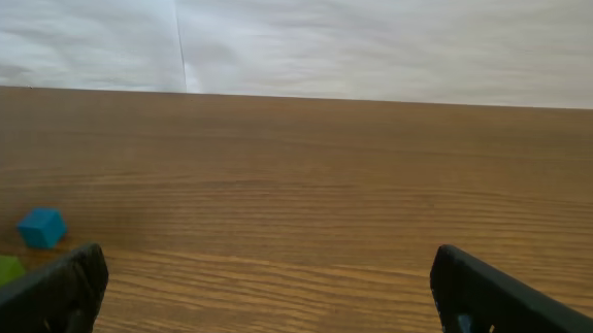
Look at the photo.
**Question:** Which direction must the green cube at (4, 271) be moved, horizontally, to be centred in the photograph?
**Answer:** Right.

**Question:** Are the fingers to the right of the blue cube at (43, 228)?
**Answer:** Yes.

**Question:** Would the gripper's fingertips stop short of the green cube at (4, 271) on a forward move of 5cm?
**Answer:** Yes.

